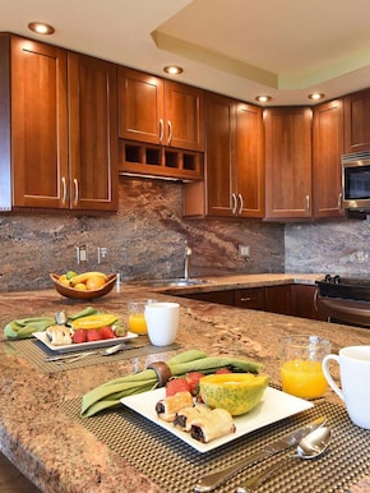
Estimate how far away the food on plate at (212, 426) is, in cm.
57.5
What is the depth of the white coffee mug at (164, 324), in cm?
113.0
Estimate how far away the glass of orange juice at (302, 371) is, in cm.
77.9
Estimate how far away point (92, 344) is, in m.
1.123
